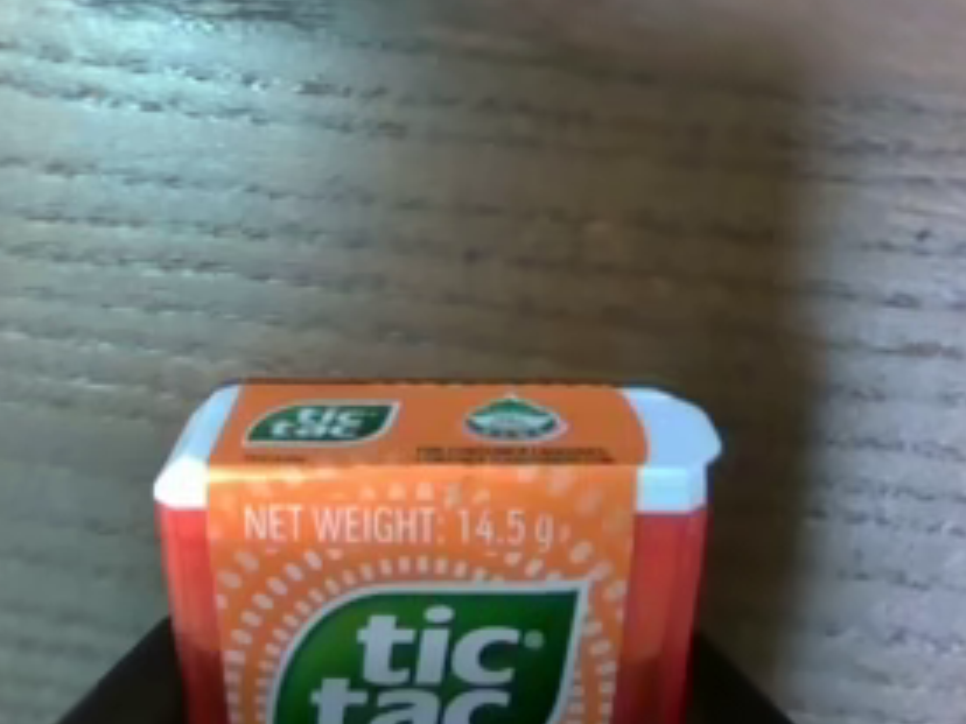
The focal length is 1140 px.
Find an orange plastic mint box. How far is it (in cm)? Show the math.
Pixel: (428, 536)
Edges: (180, 641), (687, 641)
Size in pixels = 687 - 180 = 507 px
True size: about 3.4 cm
Depth = focal length * true size / size in pixels = 1140 * 3.4 / 507 = 7.6 cm
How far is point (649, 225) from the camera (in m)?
0.084
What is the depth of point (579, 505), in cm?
7.3
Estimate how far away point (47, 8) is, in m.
0.082
